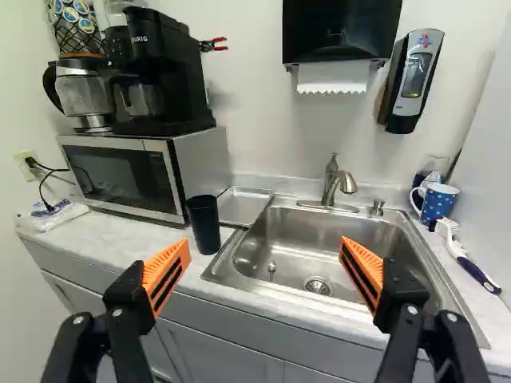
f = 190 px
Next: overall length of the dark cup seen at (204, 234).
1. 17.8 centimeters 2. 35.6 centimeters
1
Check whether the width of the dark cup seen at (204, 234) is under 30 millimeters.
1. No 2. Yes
1
